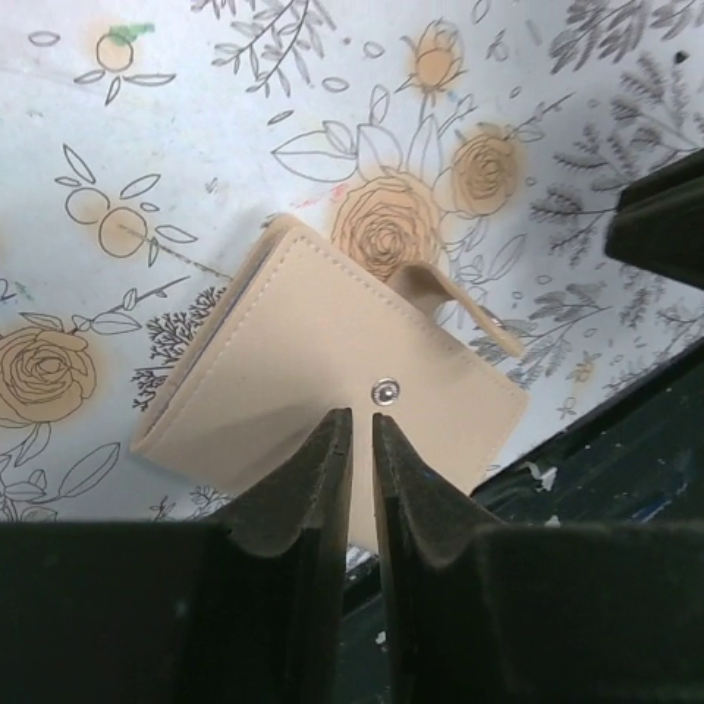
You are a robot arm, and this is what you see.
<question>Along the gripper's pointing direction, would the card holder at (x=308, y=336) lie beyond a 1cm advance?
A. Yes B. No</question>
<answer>A</answer>
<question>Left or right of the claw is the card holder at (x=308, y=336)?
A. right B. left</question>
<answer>B</answer>
